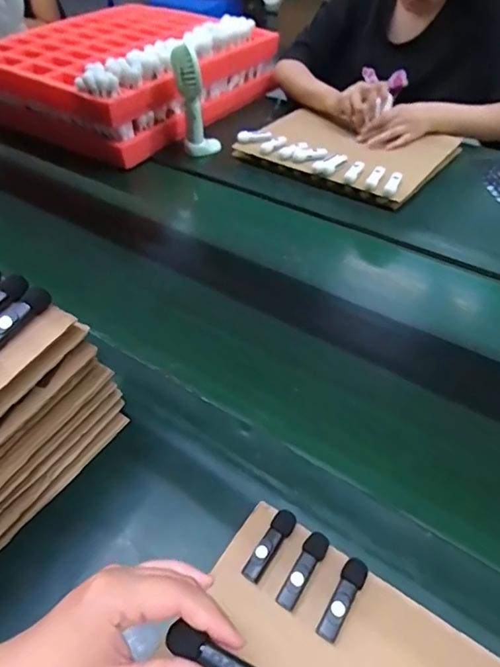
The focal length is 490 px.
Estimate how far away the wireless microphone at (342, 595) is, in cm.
39.6
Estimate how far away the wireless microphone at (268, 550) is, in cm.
42.8
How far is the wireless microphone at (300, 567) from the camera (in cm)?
41.3
